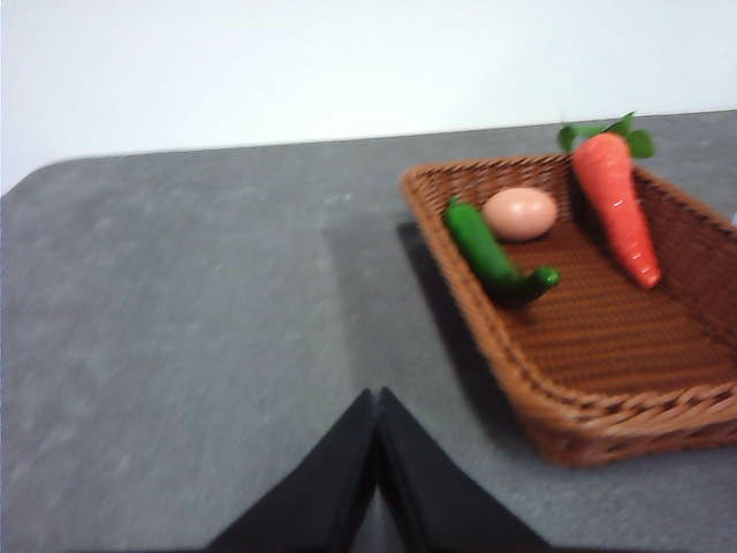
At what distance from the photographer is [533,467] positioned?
25.8 centimetres

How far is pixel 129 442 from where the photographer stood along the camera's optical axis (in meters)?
0.278

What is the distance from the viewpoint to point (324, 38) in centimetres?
66.4

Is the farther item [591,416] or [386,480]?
[591,416]

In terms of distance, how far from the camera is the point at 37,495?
251 millimetres

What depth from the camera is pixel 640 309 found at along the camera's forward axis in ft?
1.140

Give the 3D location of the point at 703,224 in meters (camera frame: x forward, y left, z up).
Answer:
(0.350, -0.217, 0.035)

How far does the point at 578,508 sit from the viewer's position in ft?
0.783

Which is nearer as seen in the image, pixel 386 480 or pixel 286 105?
pixel 386 480

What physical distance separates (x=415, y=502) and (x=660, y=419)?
0.537 feet

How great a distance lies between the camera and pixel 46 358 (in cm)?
33.9

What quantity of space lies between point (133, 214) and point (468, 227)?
1.123 feet

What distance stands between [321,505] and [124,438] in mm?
248

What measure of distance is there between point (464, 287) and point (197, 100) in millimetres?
538

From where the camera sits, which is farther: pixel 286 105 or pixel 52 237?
pixel 286 105

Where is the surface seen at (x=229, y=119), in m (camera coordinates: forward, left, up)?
(0.696, 0.196, 0.209)

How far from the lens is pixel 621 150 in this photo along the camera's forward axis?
1.363 ft
